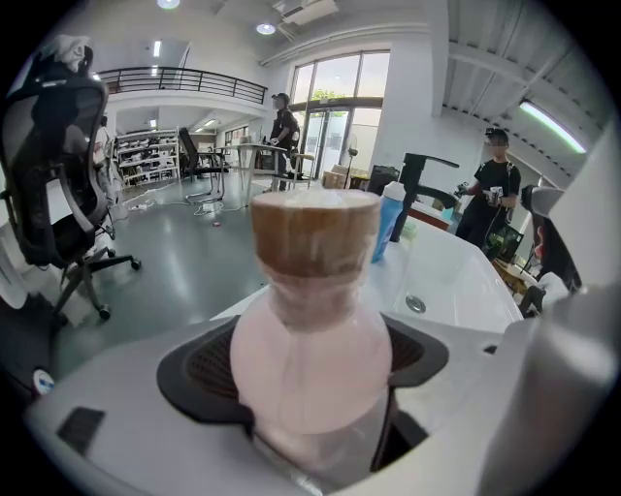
depth reading for point (351, 174) (millimetres): 3494
z offset point (339, 156) from point (424, 237) (millimetres): 3630
measured depth of point (251, 247) (millimetres): 1022
point (184, 287) observed depth (millimetres): 618
point (373, 179) range from camera (millimetres): 2755
point (241, 238) distance to camera (millimetres): 1100
